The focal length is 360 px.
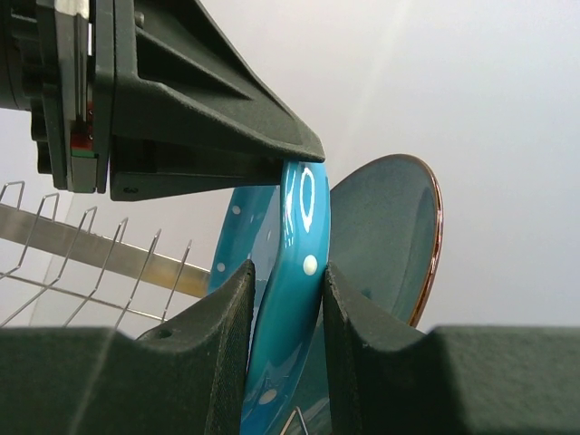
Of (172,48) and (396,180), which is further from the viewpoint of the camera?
(396,180)

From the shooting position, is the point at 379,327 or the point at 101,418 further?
the point at 379,327

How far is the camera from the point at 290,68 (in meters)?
0.460

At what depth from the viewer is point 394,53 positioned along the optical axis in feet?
1.384

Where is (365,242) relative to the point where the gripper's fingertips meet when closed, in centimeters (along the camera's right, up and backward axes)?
(5.0, 0.6, -8.2)

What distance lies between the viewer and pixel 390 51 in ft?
1.389

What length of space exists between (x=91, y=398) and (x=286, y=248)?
0.095 metres

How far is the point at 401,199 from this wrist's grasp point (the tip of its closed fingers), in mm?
96

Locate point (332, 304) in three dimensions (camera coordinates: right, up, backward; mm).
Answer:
(12, -24, -103)

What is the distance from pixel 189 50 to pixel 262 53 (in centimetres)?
38.3

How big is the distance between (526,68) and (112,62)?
0.436m

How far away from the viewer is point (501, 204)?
39.0cm

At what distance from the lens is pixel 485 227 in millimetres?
396

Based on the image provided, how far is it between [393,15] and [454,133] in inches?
6.37

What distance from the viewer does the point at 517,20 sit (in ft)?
1.263

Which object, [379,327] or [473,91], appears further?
[473,91]

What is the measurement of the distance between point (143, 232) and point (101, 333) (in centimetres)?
52.4

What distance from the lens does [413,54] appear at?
16.34 inches

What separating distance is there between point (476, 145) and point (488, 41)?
4.59 inches

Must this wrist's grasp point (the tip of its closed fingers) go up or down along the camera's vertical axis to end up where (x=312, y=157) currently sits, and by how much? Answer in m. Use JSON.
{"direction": "up", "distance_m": 0.044}

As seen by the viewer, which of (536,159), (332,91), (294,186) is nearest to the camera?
(294,186)

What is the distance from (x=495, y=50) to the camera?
0.389m

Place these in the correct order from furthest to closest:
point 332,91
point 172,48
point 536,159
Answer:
point 332,91
point 536,159
point 172,48

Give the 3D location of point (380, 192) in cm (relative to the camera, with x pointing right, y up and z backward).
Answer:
(6.0, 1.9, -23.6)

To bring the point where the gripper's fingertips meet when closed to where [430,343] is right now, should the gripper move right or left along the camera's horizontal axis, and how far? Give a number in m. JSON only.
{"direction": "right", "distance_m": 0.016}

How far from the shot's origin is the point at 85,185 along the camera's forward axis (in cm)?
12.1

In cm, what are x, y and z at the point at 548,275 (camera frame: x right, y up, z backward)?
(27.6, -5.8, -37.6)
